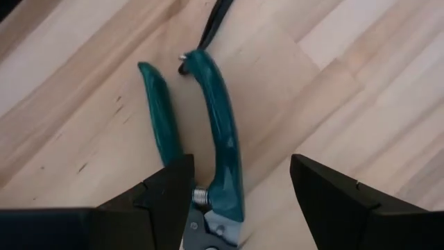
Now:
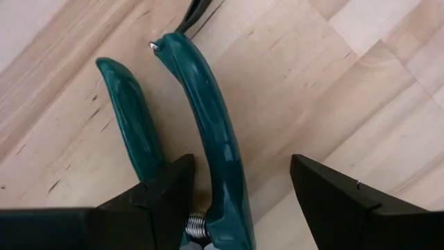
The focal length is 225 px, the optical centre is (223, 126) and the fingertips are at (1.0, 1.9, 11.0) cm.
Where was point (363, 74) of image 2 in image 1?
[324, 83]
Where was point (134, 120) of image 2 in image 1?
[161, 110]
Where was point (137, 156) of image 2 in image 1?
[161, 138]
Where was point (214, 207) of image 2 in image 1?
[216, 183]
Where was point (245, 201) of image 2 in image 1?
[240, 180]
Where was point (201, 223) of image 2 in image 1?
[204, 194]
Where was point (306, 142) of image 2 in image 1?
[284, 132]
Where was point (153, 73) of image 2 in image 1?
[170, 78]
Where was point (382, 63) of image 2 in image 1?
[338, 75]
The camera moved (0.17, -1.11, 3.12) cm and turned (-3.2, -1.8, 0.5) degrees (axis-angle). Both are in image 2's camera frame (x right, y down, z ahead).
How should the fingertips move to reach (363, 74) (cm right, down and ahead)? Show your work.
Match in image 1: (324, 83)
Lens distortion: small
With the camera's turn undone = (324, 83) rotated by (3.2, 1.8, -0.5) degrees = (334, 68)
Shift in x = 334 - 363 = -29 px
Pixels from centre = 334 - 223 = 111 px
Depth = (focal length * move right - pixels from centre * move ahead) / shift = (225 * 0.17 - 111 * 3.12) / (-29) = (38.25 - 346.32) / (-29) = -308.07 / (-29) = 10.6 cm
Right of the camera = (x - centre x) * depth / focal length = (363 - 223) * 10.6 / 225 = 6.6 cm
Down from the camera = (y - centre y) * depth / focal length = (74 - 126) * 10.6 / 225 = -2.4 cm
Offset = (right, down, depth) - fingertips = (6.6, -2.4, 10.6) - (1.0, 1.9, 11.0) = (5.6, -4.3, -0.4) cm
Between the fingers? no
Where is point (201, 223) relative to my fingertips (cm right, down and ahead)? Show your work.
Match in image 1: (204, 194)
Lens distortion: small
With the camera's turn undone = (204, 194) rotated by (3.2, 1.8, -0.5) degrees = (212, 181)
Shift in y = 181 - 223 = -42 px
Pixels from centre = 181 - 126 = 55 px
Depth = (focal length * move down - pixels from centre * move ahead) / shift = (225 * (-1.11) - 55 * 3.12) / (-42) = (-249.75 - 171.6) / (-42) = -421.35 / (-42) = 10.0 cm
Right of the camera = (x - centre x) * depth / focal length = (201 - 223) * 10.0 / 225 = -1.0 cm
Down from the camera = (y - centre y) * depth / focal length = (223 - 126) * 10.0 / 225 = 4.3 cm
Offset = (right, down, depth) - fingertips = (-1.0, 4.3, 10.0) - (1.0, 1.9, 11.0) = (-2.0, 2.4, -1.0) cm
Between the fingers? no
